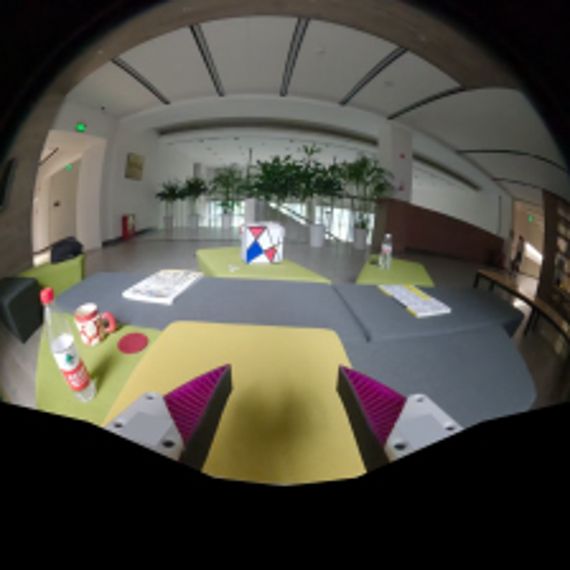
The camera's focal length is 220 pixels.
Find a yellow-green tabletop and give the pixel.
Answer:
[281, 421]
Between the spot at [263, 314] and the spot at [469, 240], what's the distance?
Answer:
22.6 ft.
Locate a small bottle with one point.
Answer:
[388, 253]
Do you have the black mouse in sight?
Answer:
No.
